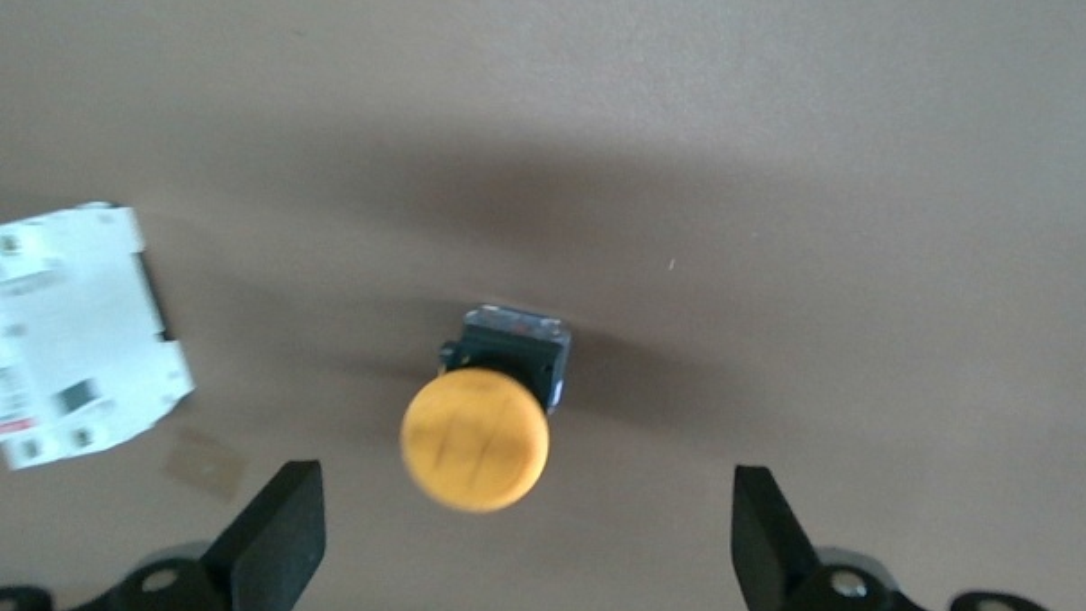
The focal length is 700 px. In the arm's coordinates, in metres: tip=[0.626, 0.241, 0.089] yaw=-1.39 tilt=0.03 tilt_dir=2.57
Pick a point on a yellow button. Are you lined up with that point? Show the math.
Yellow button: at (474, 429)
Going straight down, the gripper lands at: (539, 453)
Offset right in the picture ≈ -0.016 m
Offset up in the picture ≈ 0.007 m
Picture right, in the arm's axes = (cos(yaw), sin(yaw)) = (cos(-1.39), sin(-1.39)) = (0.180, -0.984)
Picture up, in the arm's axes = (-sin(yaw), cos(yaw)) = (0.984, 0.180)
Move = offset right × picture right + offset up × picture up = -0.016 × (0.180, -0.984) + 0.007 × (0.984, 0.180) = (0.004, 0.017) m
Goal = tip + move = (0.626, 0.241) + (0.004, 0.017) = (0.630, 0.258) m
Distance to move = √(0.004² + 0.017²) = 0.017 m
Lined up (within 0.02 m)? 0.017 < 0.02, so yes
